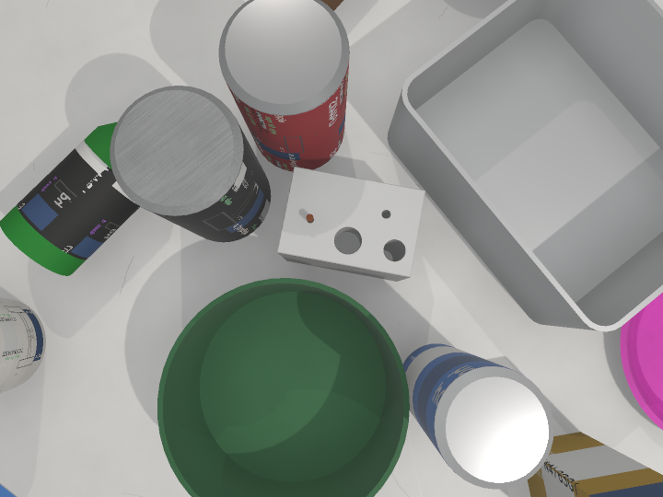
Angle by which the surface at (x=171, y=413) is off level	89°
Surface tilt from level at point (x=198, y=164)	0°
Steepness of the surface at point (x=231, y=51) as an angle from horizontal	0°
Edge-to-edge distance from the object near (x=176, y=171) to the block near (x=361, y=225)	1.9 cm
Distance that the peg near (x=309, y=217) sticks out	0.8 cm
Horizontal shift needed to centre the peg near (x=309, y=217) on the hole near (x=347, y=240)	2.5 cm
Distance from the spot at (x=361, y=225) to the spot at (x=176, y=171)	11.0 cm
